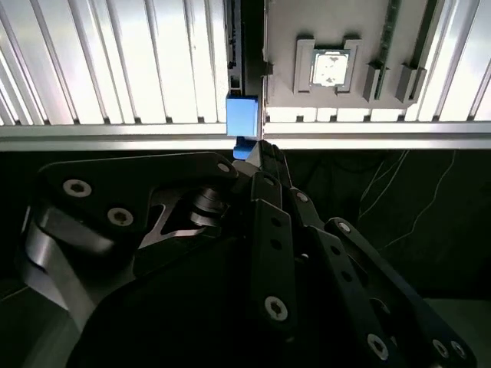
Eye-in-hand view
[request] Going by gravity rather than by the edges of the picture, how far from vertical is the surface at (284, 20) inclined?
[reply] 88°
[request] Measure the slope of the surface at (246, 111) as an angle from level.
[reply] 1°
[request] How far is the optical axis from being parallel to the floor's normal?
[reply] 34°
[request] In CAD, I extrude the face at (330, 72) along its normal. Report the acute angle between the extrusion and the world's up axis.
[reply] 1°
